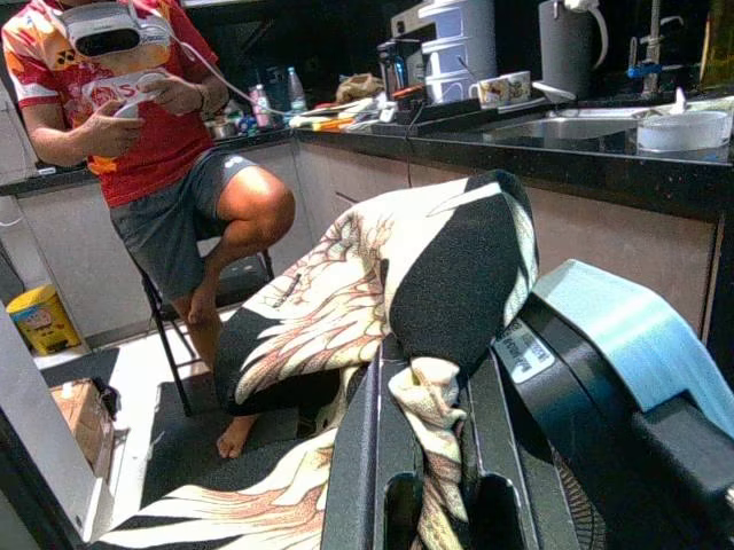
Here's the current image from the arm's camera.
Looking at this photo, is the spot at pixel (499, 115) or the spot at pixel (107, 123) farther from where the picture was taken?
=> the spot at pixel (499, 115)
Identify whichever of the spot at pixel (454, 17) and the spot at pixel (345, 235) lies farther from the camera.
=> the spot at pixel (454, 17)
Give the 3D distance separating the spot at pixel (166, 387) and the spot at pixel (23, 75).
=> about 99.7 cm
